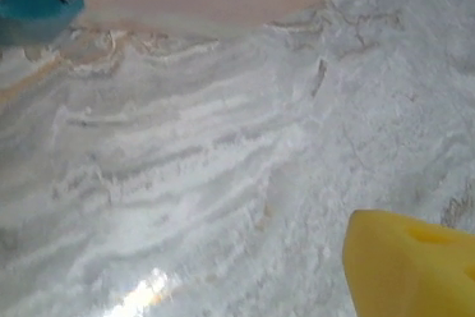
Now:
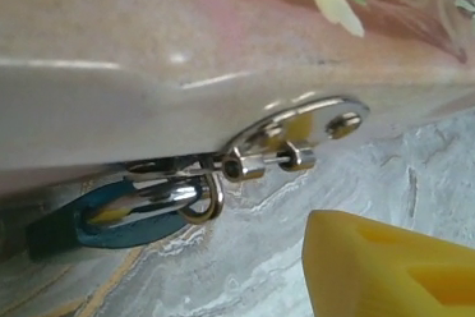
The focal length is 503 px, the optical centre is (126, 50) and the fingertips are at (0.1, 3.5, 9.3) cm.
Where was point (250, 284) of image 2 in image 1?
[147, 112]
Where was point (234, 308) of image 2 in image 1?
[129, 125]
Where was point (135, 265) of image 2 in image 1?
[47, 76]
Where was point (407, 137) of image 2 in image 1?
[326, 34]
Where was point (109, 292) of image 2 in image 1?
[21, 89]
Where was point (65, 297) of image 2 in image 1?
out of view
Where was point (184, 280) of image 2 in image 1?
[88, 95]
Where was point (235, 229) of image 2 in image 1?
[141, 69]
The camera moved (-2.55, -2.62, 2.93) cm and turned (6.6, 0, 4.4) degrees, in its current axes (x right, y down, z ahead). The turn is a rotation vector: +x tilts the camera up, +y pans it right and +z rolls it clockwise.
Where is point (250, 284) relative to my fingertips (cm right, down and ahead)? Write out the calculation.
Same point in image 1: (147, 112)
Lens distortion: small
Without the rotation = (147, 112) rotated by (-6.6, 0, -4.4) degrees = (154, 170)
Disparity in y = 170 - 284 = -114 px
Pixels from centre = 170 - 50 = 120 px
Depth = (focal length * move down - pixels from centre * move ahead) / disparity = (503 * (-2.62) - 120 * 2.93) / (-114) = (-1317.86 - 351.6) / (-114) = -1669.46 / (-114) = 14.6 cm
Right of the camera = (x - centre x) * depth / focal length = (250 - 126) * 14.6 / 503 = 3.6 cm
Down from the camera = (y - centre y) * depth / focal length = (284 - 50) * 14.6 / 503 = 6.8 cm
From the fingertips = (right, down, depth) - fingertips = (3.6, 6.8, 14.6) - (0.1, 3.5, 9.3) = (3.5, 3.3, 5.3) cm
Is that point where the fingertips would close? no
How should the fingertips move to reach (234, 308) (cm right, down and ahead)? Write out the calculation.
Same point in image 1: (129, 125)
Lens distortion: small
Without the rotation = (129, 125) rotated by (-6.6, 0, -4.4) degrees = (137, 185)
Disparity in y = 185 - 308 = -123 px
Pixels from centre = 185 - 50 = 135 px
Depth = (focal length * move down - pixels from centre * move ahead) / disparity = (503 * (-2.62) - 135 * 2.93) / (-123) = (-1317.86 - 395.55) / (-123) = -1713.41 / (-123) = 13.9 cm
Right of the camera = (x - centre x) * depth / focal length = (234 - 126) * 13.9 / 503 = 3.0 cm
Down from the camera = (y - centre y) * depth / focal length = (308 - 50) * 13.9 / 503 = 7.1 cm
From the fingertips = (right, down, depth) - fingertips = (3.0, 7.1, 13.9) - (0.1, 3.5, 9.3) = (2.9, 3.6, 4.6) cm
Is that point where the fingertips would close? no
